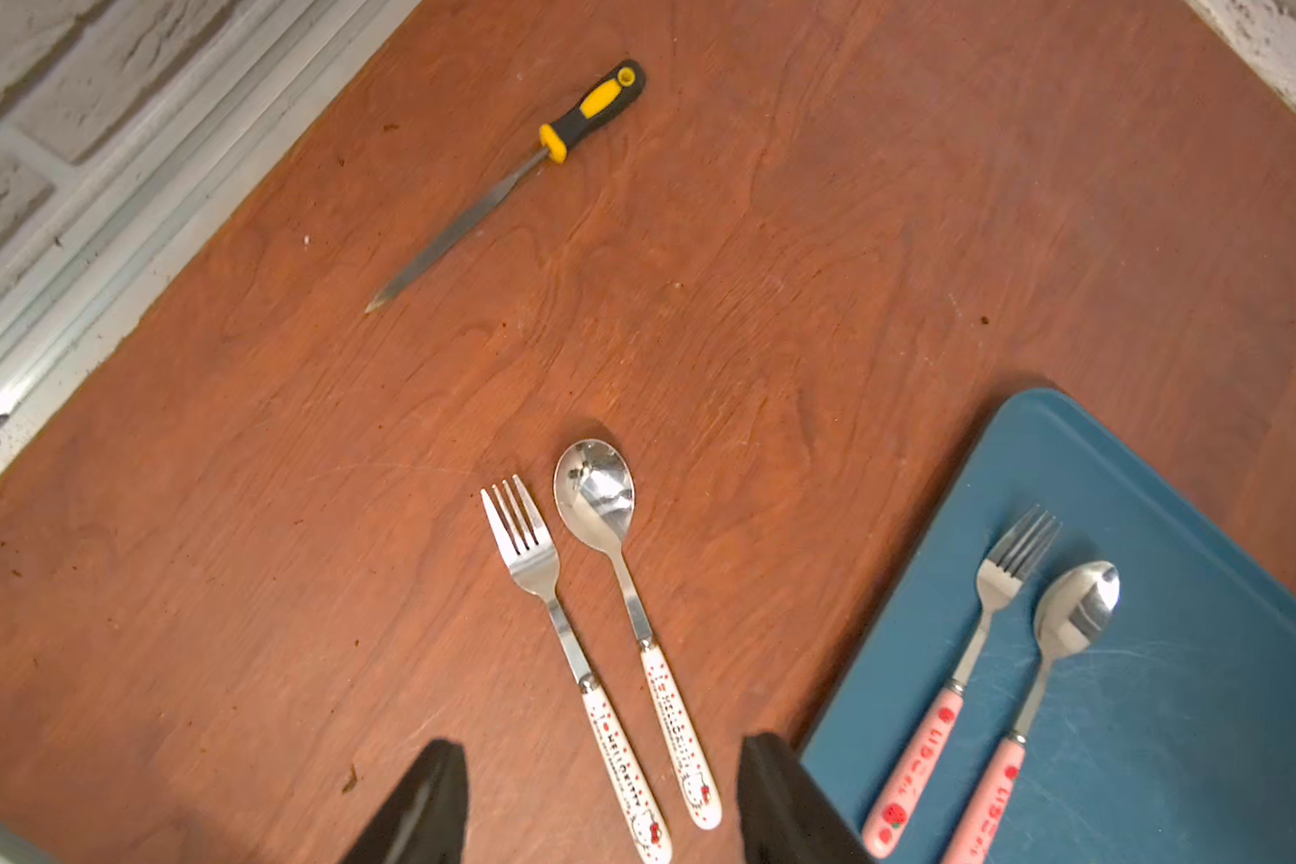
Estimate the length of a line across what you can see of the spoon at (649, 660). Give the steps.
Real span ≈ 18.0 cm
Edges: (577, 442), (706, 829)
Span in the image = √((706 - 577)² + (829 - 442)²) = 408 px
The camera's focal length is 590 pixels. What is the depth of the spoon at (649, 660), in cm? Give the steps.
Distance = focal length × real span / span in the image = 590 × 18.0 / 408 = 26.0 cm
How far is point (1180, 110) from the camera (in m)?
0.372
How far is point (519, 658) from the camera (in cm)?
27.5
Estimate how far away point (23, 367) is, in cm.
27.4
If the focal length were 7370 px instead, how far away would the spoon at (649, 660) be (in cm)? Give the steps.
Distance = focal length × real span / span in the image = 7370 × 18.0 / 408 = 325.1 cm
